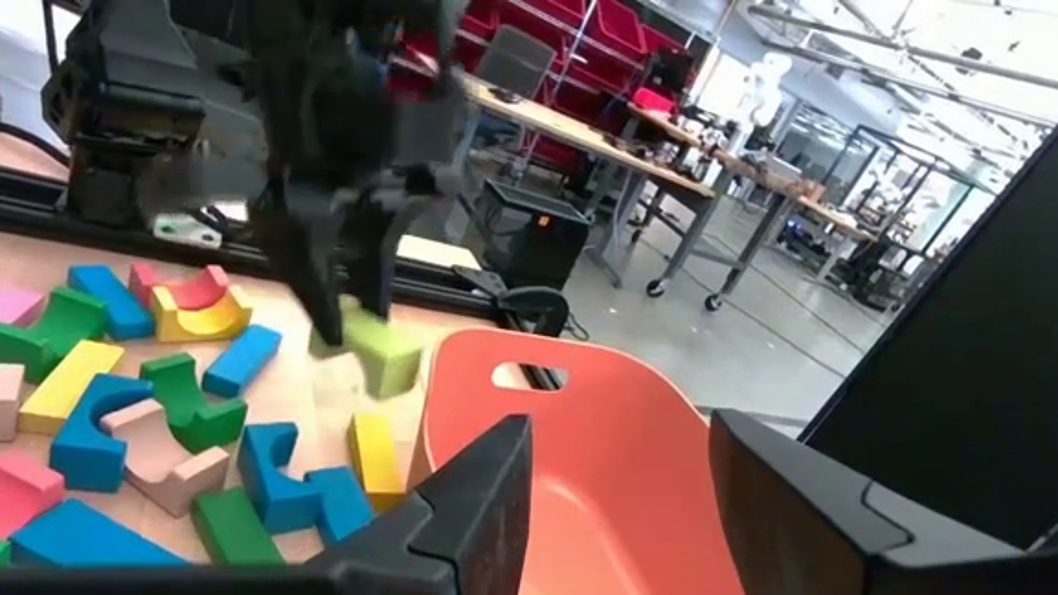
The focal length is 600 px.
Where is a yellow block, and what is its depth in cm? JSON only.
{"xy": [94, 357], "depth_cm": 35.2}
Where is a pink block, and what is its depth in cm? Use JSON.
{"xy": [15, 493], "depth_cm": 26.1}
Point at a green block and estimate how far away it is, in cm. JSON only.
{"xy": [228, 524], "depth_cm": 30.2}
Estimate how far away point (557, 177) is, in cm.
377.1
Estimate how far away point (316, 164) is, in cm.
30.3
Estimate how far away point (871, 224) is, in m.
5.072
